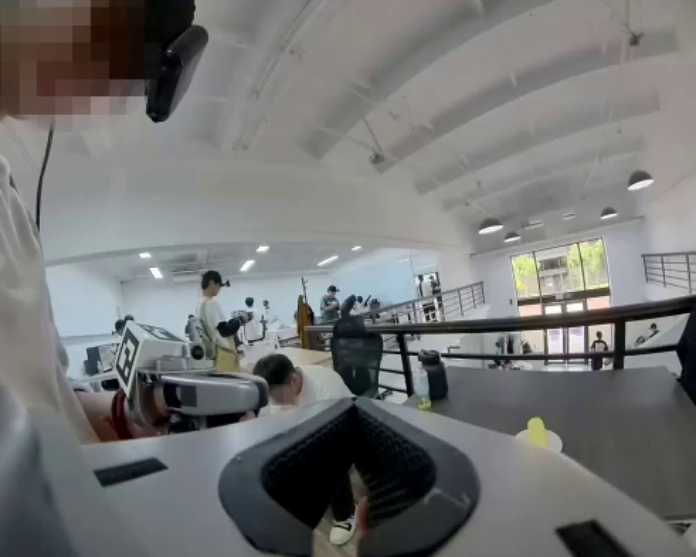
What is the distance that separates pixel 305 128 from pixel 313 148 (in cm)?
40.1

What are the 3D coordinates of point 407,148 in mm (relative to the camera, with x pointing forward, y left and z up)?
(3255, -967, 2194)

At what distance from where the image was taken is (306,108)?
7.774ft

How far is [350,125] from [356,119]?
0.112 meters

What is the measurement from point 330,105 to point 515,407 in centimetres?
336.4

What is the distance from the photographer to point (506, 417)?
557mm

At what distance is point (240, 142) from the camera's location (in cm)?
250.8

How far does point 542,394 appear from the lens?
59.6cm

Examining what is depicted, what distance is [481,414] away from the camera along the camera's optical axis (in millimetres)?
625

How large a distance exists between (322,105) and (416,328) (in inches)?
112.00

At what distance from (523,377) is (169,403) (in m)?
1.218

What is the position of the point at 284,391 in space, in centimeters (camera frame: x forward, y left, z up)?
(95.2, 32.2, -55.6)

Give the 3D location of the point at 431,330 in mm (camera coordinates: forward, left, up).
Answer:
(1329, -555, -343)

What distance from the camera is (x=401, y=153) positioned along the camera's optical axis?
337.0 centimetres

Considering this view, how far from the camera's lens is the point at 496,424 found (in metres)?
0.543

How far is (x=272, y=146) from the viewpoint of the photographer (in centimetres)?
282.7

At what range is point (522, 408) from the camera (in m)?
0.567
